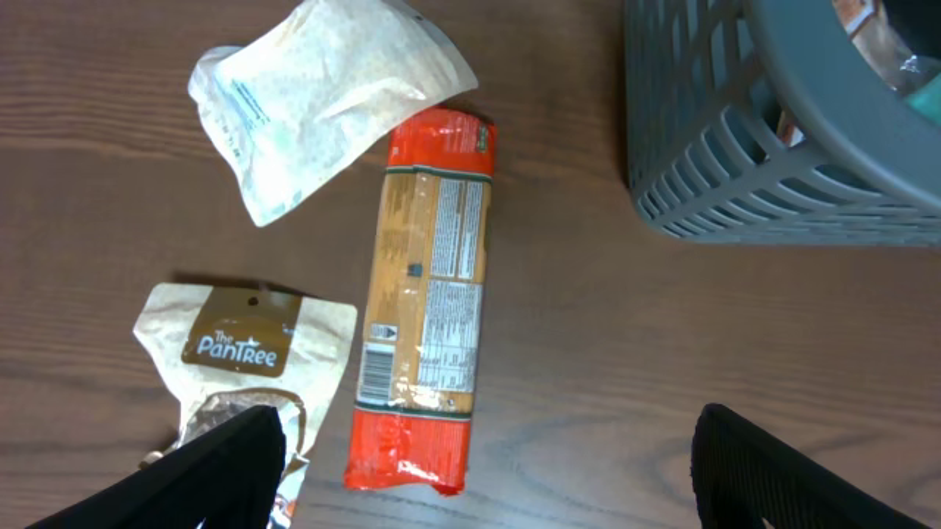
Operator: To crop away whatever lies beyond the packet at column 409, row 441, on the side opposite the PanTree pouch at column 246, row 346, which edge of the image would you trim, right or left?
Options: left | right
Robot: right
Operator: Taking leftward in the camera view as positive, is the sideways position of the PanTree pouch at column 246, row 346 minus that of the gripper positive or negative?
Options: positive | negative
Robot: positive
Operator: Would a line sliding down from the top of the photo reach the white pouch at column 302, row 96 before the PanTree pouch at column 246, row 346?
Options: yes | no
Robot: yes
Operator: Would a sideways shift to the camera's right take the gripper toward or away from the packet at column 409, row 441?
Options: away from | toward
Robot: away from
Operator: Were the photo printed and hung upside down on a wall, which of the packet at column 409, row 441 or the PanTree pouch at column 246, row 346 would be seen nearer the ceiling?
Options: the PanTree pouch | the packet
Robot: the packet
